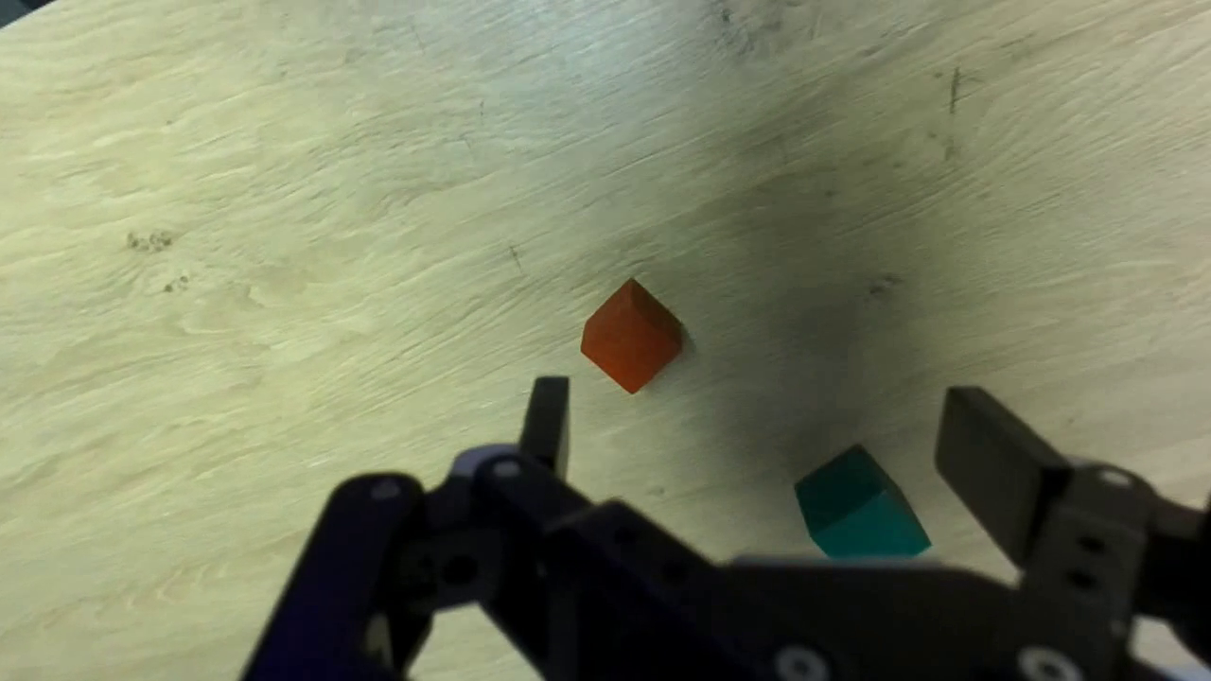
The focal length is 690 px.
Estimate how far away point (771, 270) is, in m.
0.386
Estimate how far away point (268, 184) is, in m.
0.374
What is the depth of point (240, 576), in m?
0.486
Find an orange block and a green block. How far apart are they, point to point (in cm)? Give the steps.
Orange block: at (632, 327), depth ~ 36.2 cm
Green block: at (864, 526), depth ~ 39.0 cm
Offset in the image plane ~ 17.2 cm
Depth offset = 39.0 - 36.2 = 2.8 cm
Straight-line distance = sqrt(offset in the image plane**2 + depth offset**2) = sqrt(17.2**2 + 2.8**2) = 17.4 cm
